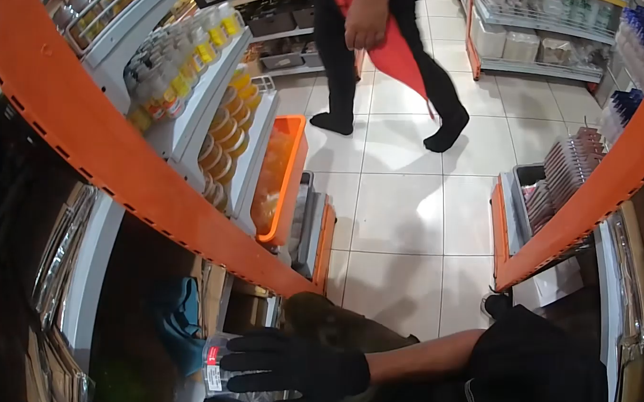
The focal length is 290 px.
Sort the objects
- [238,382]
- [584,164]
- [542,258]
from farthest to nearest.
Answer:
[542,258], [584,164], [238,382]

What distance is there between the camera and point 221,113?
1.903 ft

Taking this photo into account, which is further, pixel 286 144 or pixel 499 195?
pixel 499 195

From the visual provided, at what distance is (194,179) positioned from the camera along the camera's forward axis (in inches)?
18.53

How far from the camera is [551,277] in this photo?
64.2cm

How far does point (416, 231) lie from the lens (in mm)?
1228

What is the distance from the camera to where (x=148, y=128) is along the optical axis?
45.9cm

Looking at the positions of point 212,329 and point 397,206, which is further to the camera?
point 397,206

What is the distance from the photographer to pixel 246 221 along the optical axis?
642mm

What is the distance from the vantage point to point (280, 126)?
890 millimetres

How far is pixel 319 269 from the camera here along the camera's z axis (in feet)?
3.738

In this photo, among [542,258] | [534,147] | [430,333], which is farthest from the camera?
[534,147]

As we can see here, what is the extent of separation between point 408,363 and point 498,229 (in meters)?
0.911

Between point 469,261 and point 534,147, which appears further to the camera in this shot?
point 534,147

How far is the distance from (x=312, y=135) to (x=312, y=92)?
39.6cm

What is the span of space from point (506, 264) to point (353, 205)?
739 mm

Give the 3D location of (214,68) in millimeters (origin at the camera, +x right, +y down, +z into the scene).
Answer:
(-218, -254, 503)

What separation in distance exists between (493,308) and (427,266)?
13.35 inches

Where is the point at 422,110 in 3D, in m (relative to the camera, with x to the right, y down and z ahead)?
(0.562, -0.510, 1.519)

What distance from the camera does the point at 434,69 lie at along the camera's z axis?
994 millimetres

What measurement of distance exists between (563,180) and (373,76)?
143.1 cm

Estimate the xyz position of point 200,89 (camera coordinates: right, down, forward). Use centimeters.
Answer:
(-23.2, -20.1, 48.2)

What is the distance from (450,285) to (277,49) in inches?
68.29
